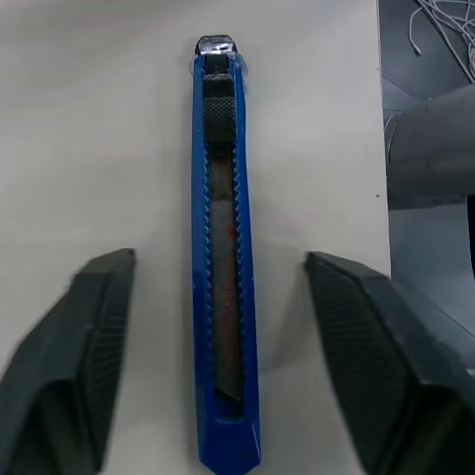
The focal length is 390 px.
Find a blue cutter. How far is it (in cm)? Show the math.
Pixel: (226, 348)
Edges: (192, 256), (250, 254)
Size in the image = √((250 − 192)² + (256 − 254)²) = 58 px
True size ≈ 1.5 cm
Depth = focal length × true size / size in the image = 390 × 1.5 / 58 = 10.1 cm
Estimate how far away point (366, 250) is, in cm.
10.2
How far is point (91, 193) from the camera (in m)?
0.105
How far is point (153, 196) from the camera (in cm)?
10.4
